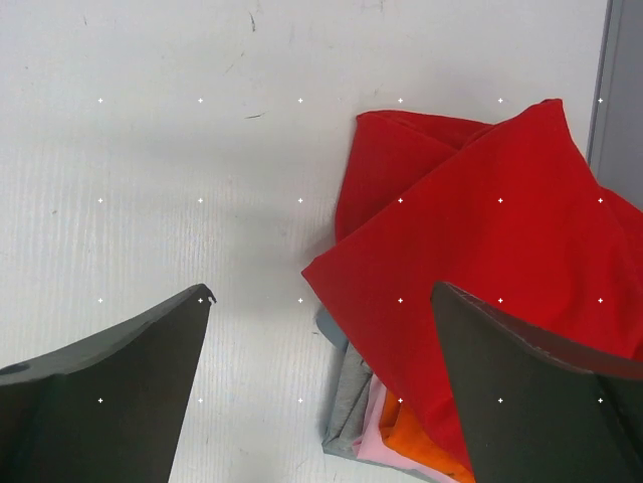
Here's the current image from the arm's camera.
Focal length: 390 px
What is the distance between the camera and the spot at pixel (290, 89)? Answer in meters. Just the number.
0.297
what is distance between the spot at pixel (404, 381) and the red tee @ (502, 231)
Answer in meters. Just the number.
0.105
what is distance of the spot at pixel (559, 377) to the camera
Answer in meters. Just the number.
0.070
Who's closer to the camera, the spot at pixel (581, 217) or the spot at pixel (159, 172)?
spot at pixel (581, 217)
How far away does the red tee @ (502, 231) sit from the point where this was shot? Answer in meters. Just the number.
0.217
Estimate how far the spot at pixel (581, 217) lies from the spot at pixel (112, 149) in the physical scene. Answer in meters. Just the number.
0.307
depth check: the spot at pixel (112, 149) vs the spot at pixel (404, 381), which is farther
spot at pixel (112, 149)
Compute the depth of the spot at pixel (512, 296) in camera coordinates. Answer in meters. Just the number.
0.221
